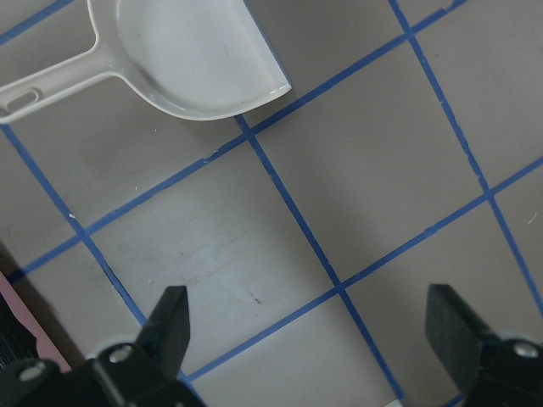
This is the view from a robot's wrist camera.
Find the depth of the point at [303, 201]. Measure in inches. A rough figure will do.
20 in
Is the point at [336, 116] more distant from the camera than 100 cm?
Nope
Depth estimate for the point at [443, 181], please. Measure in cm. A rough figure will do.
53 cm
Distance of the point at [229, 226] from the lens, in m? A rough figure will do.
0.51 m
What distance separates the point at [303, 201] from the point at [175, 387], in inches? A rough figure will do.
17 in
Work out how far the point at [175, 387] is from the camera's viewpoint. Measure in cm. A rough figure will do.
8 cm
